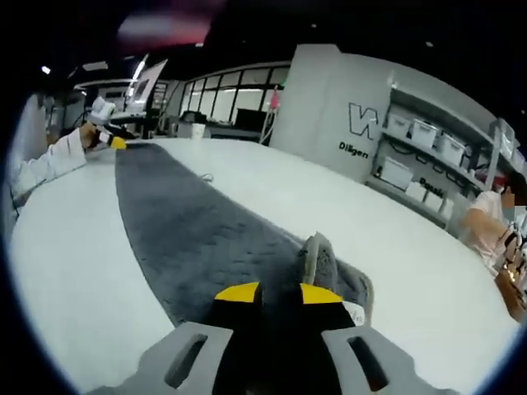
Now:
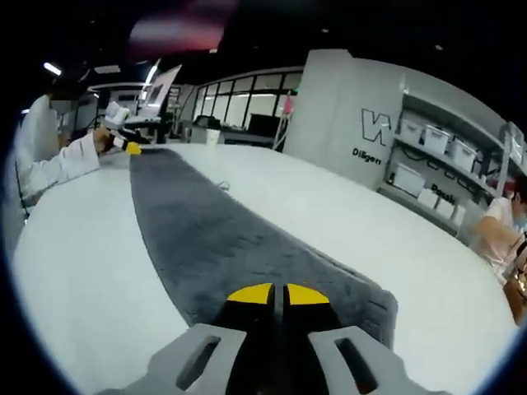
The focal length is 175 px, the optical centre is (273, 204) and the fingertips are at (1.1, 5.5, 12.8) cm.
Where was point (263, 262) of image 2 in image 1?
[246, 251]
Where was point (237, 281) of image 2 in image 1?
[219, 270]
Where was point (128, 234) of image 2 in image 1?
[112, 230]
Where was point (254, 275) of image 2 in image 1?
[236, 263]
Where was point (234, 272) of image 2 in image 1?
[216, 262]
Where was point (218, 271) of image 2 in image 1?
[200, 261]
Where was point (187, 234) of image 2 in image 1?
[170, 226]
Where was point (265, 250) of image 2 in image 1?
[249, 239]
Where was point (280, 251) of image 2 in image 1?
[263, 240]
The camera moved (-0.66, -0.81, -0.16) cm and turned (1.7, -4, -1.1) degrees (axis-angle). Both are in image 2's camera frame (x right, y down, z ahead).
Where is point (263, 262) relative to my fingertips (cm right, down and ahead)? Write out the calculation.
Same point in image 1: (246, 251)
Lens distortion: small
Without the rotation = (246, 251) rotated by (-1.7, 4, 1.1) degrees = (257, 256)
Shift in x = 257 - 263 = -6 px, too small to triangulate
Estimated depth ≈ 18.8 cm
Right of the camera ≈ -1.1 cm
Down from the camera ≈ 6.5 cm
From the fingertips = (right, down, depth) - fingertips = (-1.1, 6.5, 18.8) - (1.1, 5.5, 12.8) = (-2.2, 1.0, 6.0) cm
If I closed now, would that point be between the fingertips? no
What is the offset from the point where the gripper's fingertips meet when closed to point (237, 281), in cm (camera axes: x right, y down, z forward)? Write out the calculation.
Same point in image 1: (219, 270)
Lens distortion: small
Without the rotation = (219, 270) rotated by (-1.7, 4, 1.1) degrees = (230, 274)
Shift in x = 230 - 237 = -7 px, too small to triangulate
Estimated depth ≈ 15.6 cm
Right of the camera ≈ -3.5 cm
Down from the camera ≈ 7.4 cm
From the fingertips = (right, down, depth) - fingertips = (-3.5, 7.4, 15.6) - (1.1, 5.5, 12.8) = (-4.6, 1.9, 2.8) cm
If I closed now, would that point be between the fingertips? no
